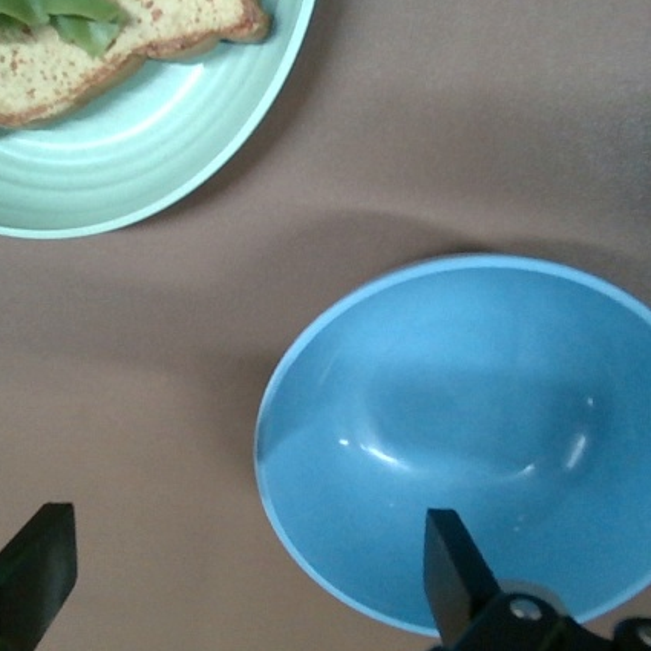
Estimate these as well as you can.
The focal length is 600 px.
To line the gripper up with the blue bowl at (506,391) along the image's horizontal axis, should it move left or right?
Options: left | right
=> right
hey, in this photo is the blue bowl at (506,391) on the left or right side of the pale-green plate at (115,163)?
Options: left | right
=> right
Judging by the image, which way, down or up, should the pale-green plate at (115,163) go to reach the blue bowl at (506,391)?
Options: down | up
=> down
